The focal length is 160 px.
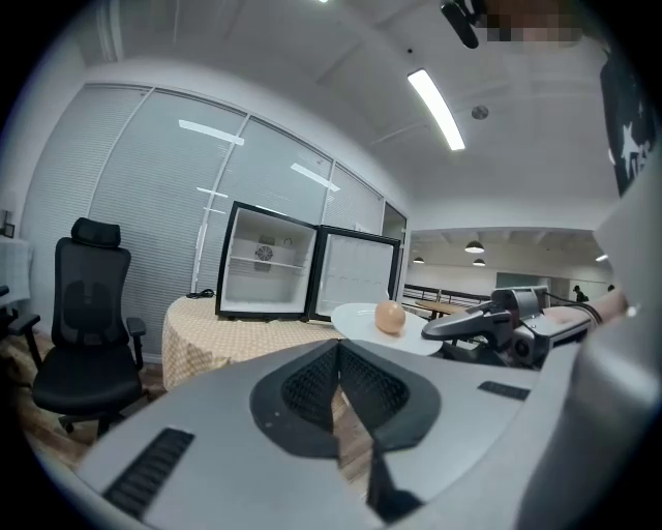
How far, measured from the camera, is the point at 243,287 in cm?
75.8

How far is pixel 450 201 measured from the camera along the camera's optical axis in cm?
249.7

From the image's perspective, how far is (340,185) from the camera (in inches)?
73.48

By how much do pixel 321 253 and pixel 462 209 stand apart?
3.078 meters

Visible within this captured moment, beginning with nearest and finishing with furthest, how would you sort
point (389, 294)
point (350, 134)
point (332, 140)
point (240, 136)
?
point (389, 294)
point (240, 136)
point (332, 140)
point (350, 134)

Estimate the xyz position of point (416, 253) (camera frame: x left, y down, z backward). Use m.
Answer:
(-2.189, -0.305, -3.802)

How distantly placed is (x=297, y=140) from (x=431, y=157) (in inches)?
110.93

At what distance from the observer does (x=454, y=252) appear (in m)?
3.123

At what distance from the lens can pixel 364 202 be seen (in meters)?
2.167

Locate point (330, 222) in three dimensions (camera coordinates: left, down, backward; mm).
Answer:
(25, -502, -1794)

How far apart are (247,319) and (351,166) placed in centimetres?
216.9

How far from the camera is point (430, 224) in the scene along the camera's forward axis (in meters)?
2.778

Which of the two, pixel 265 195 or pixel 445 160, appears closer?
pixel 265 195

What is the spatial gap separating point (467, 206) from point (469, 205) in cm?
4.4

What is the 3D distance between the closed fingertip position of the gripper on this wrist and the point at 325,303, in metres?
0.620

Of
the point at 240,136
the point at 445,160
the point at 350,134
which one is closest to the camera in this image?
the point at 240,136

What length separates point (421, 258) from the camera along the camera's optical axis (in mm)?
3684

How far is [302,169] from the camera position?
151.0 cm

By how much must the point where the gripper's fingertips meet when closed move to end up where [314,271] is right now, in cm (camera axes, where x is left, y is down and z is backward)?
(9.0, -2.1, -61.2)

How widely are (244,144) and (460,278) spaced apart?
4.358 metres

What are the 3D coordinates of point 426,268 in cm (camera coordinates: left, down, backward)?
(-236.4, 9.8, -359.0)

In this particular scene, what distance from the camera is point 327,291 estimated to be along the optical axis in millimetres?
728

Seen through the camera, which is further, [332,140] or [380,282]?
[332,140]

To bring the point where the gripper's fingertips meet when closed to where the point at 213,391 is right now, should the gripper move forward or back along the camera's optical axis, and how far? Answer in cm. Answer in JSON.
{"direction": "back", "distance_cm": 6.5}

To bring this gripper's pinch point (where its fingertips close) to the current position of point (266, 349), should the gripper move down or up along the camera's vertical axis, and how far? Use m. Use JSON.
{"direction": "down", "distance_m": 0.214}

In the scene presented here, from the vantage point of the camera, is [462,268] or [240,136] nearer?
[240,136]

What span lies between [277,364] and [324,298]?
25.73 inches
